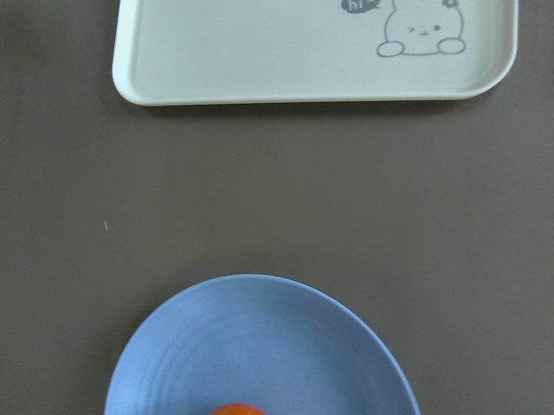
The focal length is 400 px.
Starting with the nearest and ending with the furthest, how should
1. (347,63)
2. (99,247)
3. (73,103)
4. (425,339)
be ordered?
(425,339)
(347,63)
(99,247)
(73,103)

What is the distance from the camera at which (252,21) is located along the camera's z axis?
12.68 inches

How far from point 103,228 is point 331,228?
0.635ft

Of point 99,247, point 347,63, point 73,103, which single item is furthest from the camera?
point 73,103

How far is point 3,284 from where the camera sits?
36.0cm

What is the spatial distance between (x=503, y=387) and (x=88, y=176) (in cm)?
35.1

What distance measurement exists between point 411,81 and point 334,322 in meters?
0.18

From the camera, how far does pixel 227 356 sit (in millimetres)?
291

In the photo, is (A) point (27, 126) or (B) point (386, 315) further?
(A) point (27, 126)

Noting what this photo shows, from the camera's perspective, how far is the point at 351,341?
26.2 cm

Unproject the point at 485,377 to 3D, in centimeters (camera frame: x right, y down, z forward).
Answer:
(13.2, 10.9, 25.4)

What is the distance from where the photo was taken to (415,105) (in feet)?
0.93

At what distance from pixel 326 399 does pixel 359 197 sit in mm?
140

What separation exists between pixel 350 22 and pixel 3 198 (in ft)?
1.13

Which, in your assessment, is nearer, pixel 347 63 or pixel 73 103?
pixel 347 63

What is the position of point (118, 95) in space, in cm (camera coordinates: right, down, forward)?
(-14.0, -9.7, 35.1)

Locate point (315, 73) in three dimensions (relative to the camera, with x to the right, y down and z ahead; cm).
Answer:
(2.8, -10.0, 30.3)

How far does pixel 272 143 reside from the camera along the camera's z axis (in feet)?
1.01

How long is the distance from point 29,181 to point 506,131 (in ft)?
1.29

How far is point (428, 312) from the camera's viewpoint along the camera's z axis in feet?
0.87

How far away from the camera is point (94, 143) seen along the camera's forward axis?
35.2 centimetres

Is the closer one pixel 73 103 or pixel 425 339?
pixel 425 339

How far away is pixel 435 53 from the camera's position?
0.927 feet
